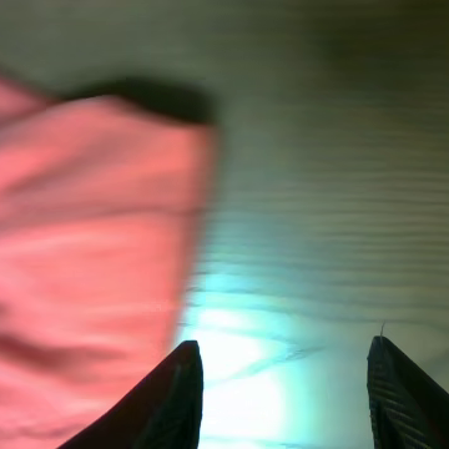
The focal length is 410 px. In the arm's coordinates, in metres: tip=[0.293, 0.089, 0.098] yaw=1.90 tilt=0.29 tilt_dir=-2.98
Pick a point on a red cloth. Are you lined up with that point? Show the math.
Red cloth: at (45, 192)
Spot straight below the gripper: (272, 260)
Offset right in the image ≈ -0.109 m
Offset up in the image ≈ 0.034 m
Image right, in the arm's axes = (cos(yaw), sin(yaw)) = (cos(1.90), sin(1.90)) = (-0.323, 0.946)
Image up, in the arm's axes = (-sin(yaw), cos(yaw)) = (-0.946, -0.323)
Move = offset right × image right + offset up × image up = -0.109 × (-0.323, 0.946) + 0.034 × (-0.946, -0.323) = (0.003, -0.114) m
Target = tip + move = (0.293, 0.089) + (0.003, -0.114) = (0.296, -0.025) m
Distance to move = √(0.003² + (-0.114)²) = 0.114 m
Lined up (within 0.02 m)? 0.114 ≥ 0.02, so no
